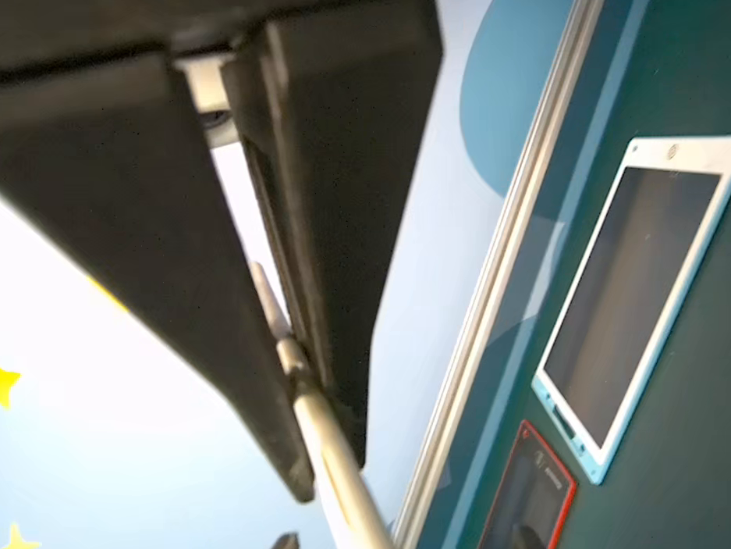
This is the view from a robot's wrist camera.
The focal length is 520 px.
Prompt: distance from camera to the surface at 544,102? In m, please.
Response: 0.576 m

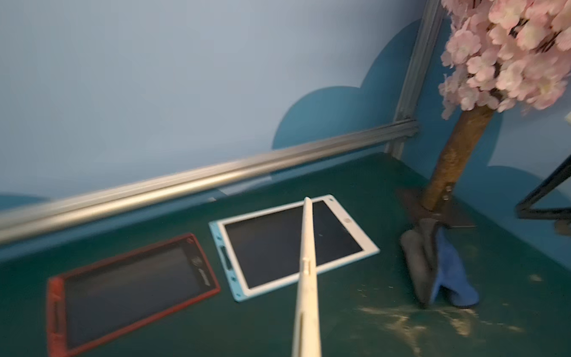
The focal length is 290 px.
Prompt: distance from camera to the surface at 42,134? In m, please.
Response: 0.441 m

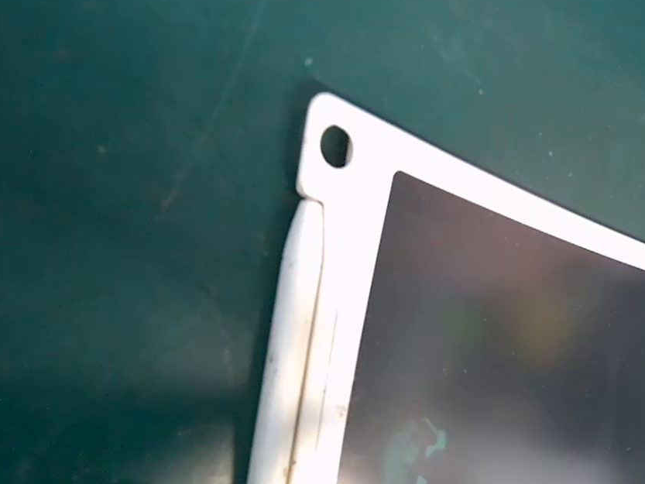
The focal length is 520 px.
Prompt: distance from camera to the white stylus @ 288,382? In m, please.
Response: 0.112 m

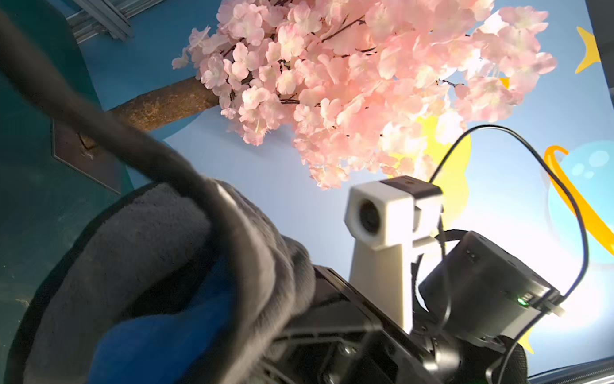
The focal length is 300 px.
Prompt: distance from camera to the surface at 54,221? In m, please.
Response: 0.318 m

